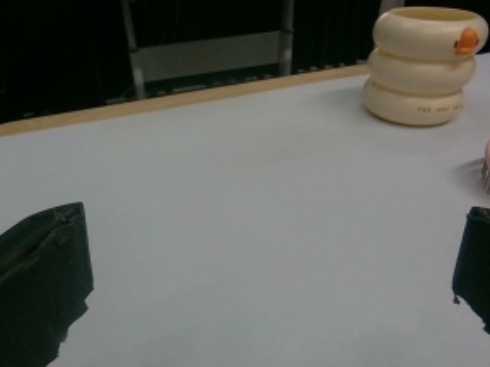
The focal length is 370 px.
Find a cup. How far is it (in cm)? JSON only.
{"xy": [429, 38], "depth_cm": 33.0}
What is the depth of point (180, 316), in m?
0.197
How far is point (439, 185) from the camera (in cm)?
29.4
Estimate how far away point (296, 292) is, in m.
0.209
